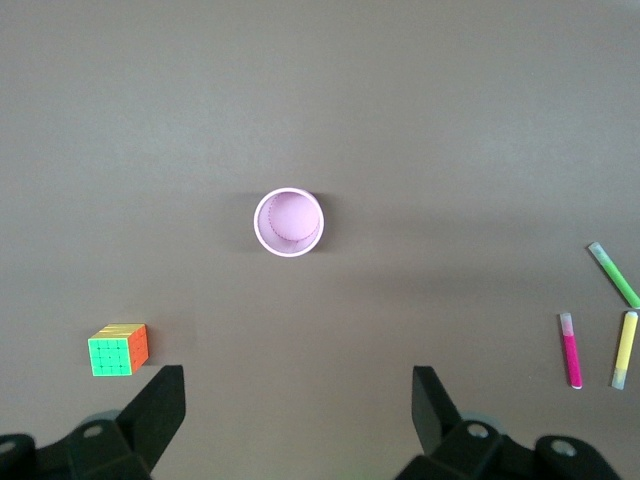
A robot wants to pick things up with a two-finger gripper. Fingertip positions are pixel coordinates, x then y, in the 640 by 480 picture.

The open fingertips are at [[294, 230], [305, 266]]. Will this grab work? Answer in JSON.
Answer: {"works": true}

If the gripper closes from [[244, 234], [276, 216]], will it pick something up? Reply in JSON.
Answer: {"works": true}

